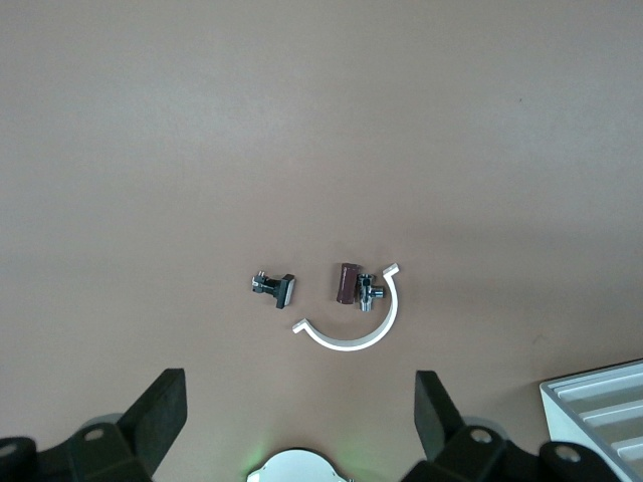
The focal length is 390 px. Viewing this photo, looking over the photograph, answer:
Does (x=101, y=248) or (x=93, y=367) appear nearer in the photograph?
(x=101, y=248)

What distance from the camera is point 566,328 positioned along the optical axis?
0.640 meters

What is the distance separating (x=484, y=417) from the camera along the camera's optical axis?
0.678m

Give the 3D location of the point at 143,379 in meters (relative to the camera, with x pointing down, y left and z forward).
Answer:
(0.237, 0.322, 0.685)

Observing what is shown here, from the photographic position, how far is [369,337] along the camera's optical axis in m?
0.644

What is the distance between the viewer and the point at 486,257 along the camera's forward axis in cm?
61.9

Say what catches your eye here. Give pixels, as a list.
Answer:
- white C-shaped ring [356, 326]

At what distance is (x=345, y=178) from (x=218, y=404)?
45.4cm

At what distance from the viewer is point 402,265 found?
627mm

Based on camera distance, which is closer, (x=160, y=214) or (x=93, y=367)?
(x=160, y=214)

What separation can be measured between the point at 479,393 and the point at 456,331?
0.405 feet

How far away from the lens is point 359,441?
696mm

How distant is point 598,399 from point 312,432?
0.478 m

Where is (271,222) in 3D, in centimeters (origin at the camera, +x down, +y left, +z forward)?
(-3.6, 8.4, 62.0)

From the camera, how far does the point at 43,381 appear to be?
69.3 centimetres

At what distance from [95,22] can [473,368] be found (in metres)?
0.802

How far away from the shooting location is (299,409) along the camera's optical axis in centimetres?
68.7
